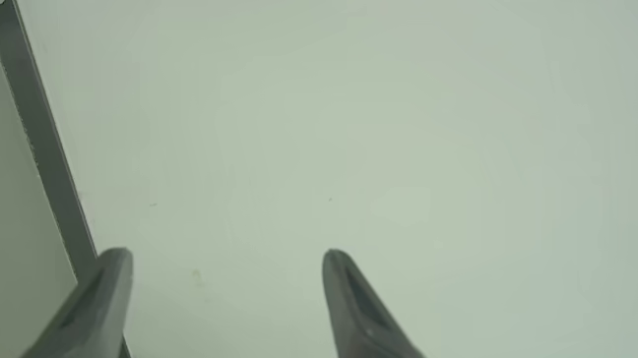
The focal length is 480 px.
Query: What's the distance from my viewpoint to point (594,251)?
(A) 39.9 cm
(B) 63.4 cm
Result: B
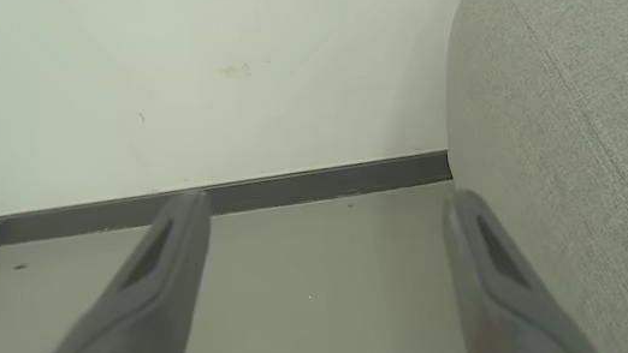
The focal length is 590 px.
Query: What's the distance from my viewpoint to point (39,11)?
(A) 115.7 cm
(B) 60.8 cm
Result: B
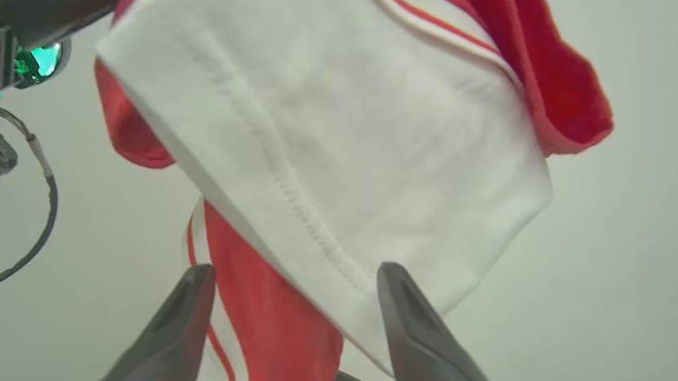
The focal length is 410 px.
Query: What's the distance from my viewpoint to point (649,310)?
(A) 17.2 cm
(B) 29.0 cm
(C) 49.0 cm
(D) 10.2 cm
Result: C
